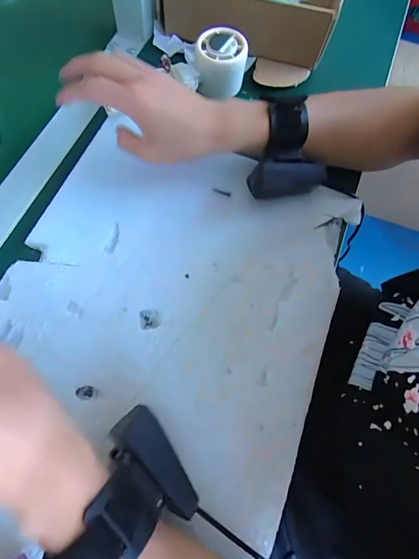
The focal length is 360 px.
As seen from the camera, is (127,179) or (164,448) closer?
(164,448)

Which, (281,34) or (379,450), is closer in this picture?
(379,450)

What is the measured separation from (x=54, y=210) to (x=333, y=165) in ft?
0.929

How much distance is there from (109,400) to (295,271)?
193 mm

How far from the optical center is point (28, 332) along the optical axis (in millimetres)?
299

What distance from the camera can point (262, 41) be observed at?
40.2cm

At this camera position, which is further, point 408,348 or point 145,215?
point 145,215

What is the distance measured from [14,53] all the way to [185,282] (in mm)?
599

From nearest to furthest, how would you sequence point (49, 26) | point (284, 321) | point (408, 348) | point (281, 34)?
point (408, 348) < point (284, 321) < point (281, 34) < point (49, 26)

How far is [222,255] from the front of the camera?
34.2cm

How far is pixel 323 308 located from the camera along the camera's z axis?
0.328 metres

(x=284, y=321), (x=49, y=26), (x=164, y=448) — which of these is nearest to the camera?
(x=164, y=448)

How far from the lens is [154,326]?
319mm

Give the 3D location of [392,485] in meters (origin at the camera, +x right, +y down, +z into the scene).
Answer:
(0.121, 0.135, 0.270)

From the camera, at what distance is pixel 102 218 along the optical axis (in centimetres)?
33.9

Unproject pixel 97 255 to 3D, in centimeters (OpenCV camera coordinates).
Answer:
(-10.4, -2.2, 32.9)

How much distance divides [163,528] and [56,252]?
0.223 m

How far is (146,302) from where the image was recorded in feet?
1.062

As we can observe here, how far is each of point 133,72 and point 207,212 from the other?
143 millimetres

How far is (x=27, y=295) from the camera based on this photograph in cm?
30.9

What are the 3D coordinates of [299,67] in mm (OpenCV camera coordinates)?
(112, -262, 429)

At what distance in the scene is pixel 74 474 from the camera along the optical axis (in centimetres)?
20.5

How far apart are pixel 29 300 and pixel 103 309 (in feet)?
0.211
